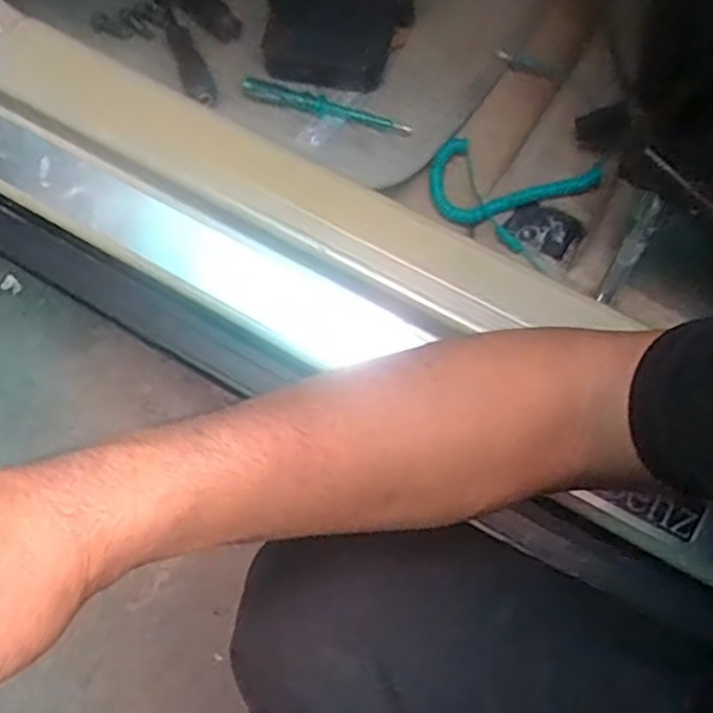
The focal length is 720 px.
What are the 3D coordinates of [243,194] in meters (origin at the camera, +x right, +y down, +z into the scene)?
(-0.070, -0.100, 0.446)

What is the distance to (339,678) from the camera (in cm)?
36.2

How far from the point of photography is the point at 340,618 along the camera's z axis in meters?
0.376

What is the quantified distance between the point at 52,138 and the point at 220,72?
0.170m

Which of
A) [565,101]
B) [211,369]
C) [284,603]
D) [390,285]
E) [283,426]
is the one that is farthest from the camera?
[565,101]

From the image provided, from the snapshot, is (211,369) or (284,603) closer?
(284,603)

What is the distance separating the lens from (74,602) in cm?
22.8

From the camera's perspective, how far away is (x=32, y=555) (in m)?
0.216

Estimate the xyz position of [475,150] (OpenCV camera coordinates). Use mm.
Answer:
(99, -172, 601)

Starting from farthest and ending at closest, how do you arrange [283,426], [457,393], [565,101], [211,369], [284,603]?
[565,101] → [211,369] → [284,603] → [457,393] → [283,426]

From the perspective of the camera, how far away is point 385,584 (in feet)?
1.330

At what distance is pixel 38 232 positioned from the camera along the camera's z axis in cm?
52.8

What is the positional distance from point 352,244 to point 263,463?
0.669 feet

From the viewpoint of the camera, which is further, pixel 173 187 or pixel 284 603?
pixel 173 187

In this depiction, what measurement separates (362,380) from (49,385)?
60.6 centimetres

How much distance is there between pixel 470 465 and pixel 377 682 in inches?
5.13

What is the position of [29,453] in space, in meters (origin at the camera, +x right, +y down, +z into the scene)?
(-0.352, 0.105, 0.775)

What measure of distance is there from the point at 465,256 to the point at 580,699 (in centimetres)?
25.5

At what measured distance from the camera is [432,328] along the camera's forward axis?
437 millimetres

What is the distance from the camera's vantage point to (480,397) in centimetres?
31.1

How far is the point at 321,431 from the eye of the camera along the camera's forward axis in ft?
0.928

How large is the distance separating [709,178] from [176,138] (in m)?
0.335

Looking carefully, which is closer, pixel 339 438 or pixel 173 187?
pixel 339 438
